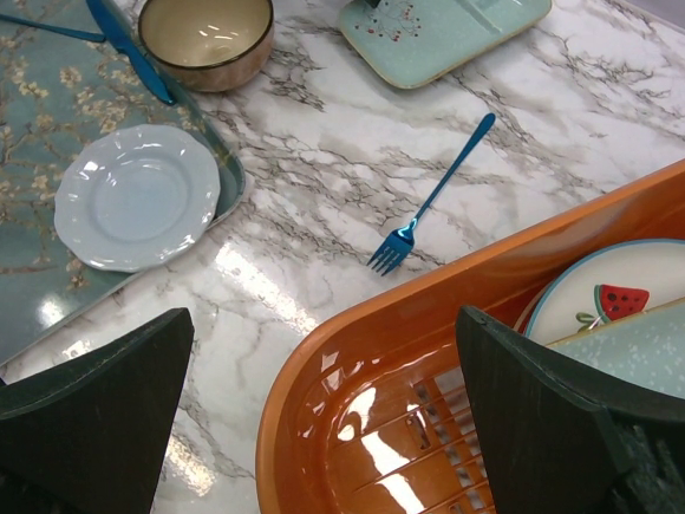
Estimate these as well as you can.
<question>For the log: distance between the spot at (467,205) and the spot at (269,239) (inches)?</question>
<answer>around 7.3 in</answer>
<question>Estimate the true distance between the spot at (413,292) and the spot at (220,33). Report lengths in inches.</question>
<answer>around 15.9 in</answer>
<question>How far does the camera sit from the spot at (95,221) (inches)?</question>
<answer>around 16.3 in</answer>
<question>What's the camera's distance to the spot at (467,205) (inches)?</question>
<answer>around 17.0 in</answer>
